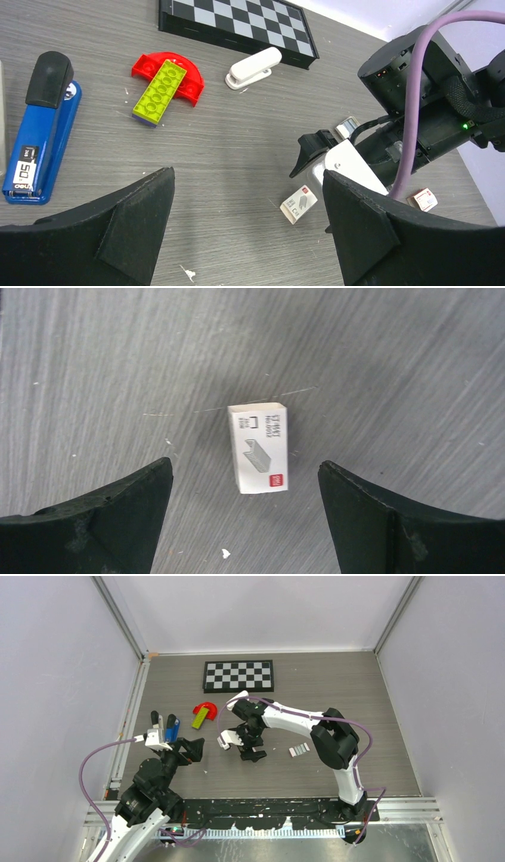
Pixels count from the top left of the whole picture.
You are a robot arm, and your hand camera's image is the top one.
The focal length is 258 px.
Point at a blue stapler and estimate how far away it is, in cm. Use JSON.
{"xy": [41, 131], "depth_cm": 23.8}
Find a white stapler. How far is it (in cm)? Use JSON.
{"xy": [253, 67], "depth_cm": 41.8}
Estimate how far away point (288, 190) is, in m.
0.39
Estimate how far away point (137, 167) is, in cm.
30.7
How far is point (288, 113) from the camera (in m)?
0.47
